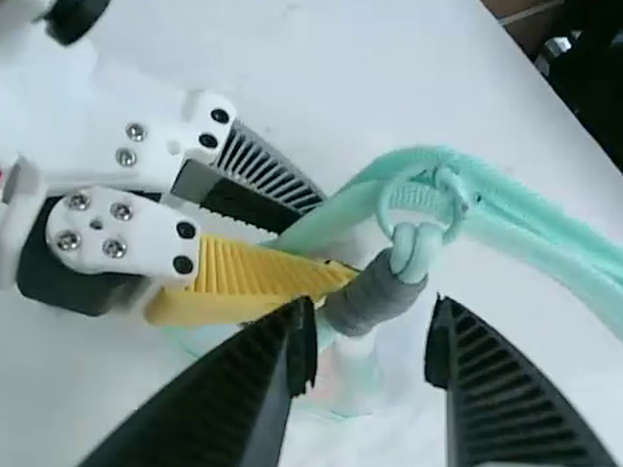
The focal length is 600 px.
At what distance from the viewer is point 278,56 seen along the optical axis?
44.4cm

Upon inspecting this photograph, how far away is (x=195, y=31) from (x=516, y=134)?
264 mm

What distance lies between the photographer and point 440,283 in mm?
403

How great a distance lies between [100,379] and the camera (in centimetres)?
31.7

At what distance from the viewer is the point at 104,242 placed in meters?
0.176

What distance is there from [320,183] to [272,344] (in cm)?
29.3

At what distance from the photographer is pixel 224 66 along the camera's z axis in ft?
1.394

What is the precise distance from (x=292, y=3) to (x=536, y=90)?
0.733ft

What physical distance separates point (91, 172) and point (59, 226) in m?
0.018

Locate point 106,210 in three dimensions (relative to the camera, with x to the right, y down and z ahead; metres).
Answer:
(-0.058, -0.007, 0.178)

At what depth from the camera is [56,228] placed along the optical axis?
171 millimetres

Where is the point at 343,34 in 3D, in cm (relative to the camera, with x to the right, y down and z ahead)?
(2.5, -15.9, 47.4)

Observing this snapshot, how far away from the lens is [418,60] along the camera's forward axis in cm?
48.7

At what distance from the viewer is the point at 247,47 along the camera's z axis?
1.439ft

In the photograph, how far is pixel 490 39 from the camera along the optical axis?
524mm

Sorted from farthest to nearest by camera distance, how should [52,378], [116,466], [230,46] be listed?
[230,46] > [52,378] > [116,466]

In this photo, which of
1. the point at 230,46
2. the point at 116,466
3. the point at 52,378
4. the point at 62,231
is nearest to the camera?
the point at 116,466

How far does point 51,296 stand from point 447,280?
10.92 inches

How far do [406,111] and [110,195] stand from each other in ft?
1.046

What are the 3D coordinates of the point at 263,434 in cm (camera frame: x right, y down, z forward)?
(-0.8, 3.3, 10.0)

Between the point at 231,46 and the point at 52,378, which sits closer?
the point at 52,378

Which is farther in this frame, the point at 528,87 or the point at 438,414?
the point at 528,87

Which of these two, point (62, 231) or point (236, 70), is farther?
point (236, 70)
